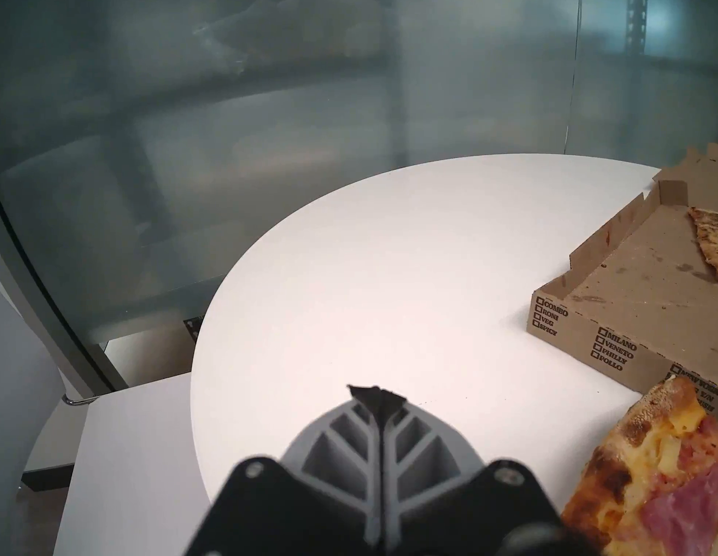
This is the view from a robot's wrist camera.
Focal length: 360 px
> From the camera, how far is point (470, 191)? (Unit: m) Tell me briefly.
Its depth is about 0.615 m.
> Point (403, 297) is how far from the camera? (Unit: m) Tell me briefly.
Roughly 0.379 m.
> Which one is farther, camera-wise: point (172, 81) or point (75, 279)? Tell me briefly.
My answer is point (75, 279).
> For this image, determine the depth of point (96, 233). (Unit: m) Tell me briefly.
The depth is 0.757 m.
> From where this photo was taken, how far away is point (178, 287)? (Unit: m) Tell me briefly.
Estimated at 0.873 m.
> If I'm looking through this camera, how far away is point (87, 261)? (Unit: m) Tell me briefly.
It's about 0.781 m away.
